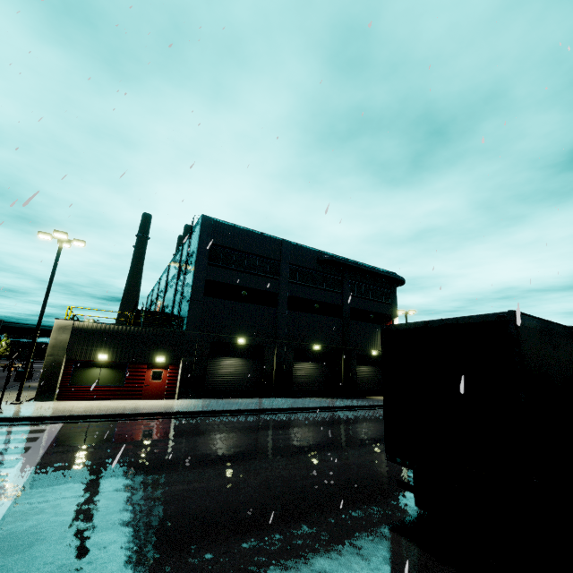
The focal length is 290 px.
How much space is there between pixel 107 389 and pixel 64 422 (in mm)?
6144

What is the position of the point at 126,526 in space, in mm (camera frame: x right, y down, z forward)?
(-2961, 4454, 5309)

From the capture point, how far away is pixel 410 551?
5020 millimetres

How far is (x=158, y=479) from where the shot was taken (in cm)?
748

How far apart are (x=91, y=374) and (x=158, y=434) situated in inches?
396

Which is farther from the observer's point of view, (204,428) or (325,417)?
(325,417)

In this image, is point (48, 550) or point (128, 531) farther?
point (128, 531)

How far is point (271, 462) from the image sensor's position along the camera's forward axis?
9.23 metres

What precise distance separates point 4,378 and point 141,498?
4074 centimetres

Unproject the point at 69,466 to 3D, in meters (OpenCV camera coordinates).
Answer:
(-6.12, 5.06, 8.08)

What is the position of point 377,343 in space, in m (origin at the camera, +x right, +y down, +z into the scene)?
(10.41, 6.51, 32.81)

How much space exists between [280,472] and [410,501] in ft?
11.5

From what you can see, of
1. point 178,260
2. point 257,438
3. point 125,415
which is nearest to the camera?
point 257,438

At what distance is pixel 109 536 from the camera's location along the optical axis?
4.99m

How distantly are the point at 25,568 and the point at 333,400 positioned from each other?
2332 centimetres

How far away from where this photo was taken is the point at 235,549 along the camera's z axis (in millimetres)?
4828

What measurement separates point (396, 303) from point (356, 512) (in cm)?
3190

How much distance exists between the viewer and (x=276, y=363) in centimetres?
2542

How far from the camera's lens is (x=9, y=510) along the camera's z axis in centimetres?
565

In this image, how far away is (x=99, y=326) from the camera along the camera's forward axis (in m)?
19.4

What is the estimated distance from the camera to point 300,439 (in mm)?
12367

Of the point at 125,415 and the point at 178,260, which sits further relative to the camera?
the point at 178,260

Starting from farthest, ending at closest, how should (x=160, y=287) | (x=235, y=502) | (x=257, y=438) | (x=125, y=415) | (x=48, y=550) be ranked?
(x=160, y=287), (x=125, y=415), (x=257, y=438), (x=235, y=502), (x=48, y=550)
